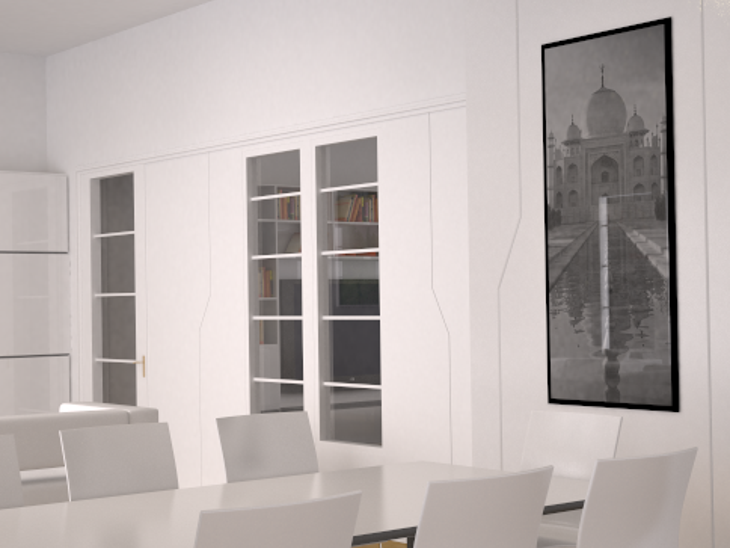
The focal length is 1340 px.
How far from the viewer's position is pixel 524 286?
677 cm

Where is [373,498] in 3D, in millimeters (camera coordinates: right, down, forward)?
(28, 769, 4573)

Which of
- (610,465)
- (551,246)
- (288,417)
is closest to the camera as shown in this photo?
(610,465)

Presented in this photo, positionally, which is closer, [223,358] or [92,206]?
[223,358]

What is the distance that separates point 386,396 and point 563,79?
2266 millimetres

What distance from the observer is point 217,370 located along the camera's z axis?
9217 millimetres

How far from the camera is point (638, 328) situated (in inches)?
244

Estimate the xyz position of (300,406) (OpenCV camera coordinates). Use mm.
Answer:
(-412, 851, 8557)

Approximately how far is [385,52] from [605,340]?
243cm

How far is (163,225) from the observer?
385 inches

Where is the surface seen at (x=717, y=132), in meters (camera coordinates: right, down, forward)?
(1.54, -0.62, 5.89)

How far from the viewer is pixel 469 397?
24.0 feet

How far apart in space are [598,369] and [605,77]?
1.38 metres

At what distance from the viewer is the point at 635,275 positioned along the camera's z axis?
245 inches

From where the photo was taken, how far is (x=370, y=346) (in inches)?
316

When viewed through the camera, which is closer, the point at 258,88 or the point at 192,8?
the point at 258,88

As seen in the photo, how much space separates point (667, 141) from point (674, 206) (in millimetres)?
298

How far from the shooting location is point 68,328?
1088 cm

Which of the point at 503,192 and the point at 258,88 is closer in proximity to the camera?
the point at 503,192

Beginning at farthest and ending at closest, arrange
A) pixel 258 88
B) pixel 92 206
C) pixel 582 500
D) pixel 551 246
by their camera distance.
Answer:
pixel 92 206 → pixel 258 88 → pixel 551 246 → pixel 582 500

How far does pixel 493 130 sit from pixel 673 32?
1182 millimetres

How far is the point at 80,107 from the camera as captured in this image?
10762mm

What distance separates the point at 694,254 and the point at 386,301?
7.56 feet
